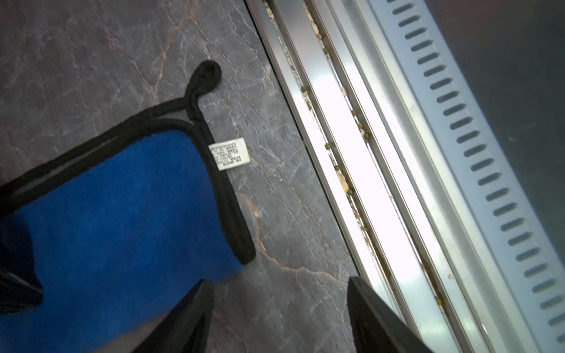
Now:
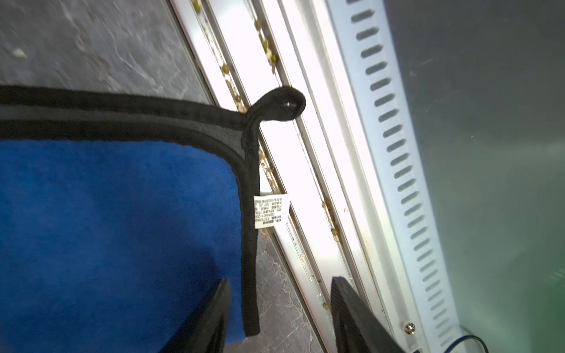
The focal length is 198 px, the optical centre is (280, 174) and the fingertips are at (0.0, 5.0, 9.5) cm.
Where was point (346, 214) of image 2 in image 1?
[452, 281]
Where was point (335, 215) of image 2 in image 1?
[437, 281]
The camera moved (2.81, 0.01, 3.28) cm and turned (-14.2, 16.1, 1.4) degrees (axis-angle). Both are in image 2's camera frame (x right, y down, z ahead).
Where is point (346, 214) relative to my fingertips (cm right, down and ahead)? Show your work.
Same point in image 1: (452, 281)
Lens distortion: small
Corrected for the turn = (452, 281) rotated by (14.2, -16.1, -1.4) degrees = (364, 210)
Parallax in x = 364 - 346 = 18 px
Pixels from centre = 364 - 280 = 84 px
Depth = (focal length * move right - pixels from centre * move ahead) / parallax = (198 * 2.81 - 84 * 3.28) / 18 = (556.38 - 275.52) / 18 = 280.86 / 18 = 15.6 cm
Right of the camera ≈ 5.2 cm
Down from the camera ≈ 2.9 cm
From the fingertips = (right, down, depth) - fingertips = (5.2, 2.9, 15.6) - (0.0, 5.0, 9.5) = (5.2, -2.1, 6.1) cm
Between the fingers? no
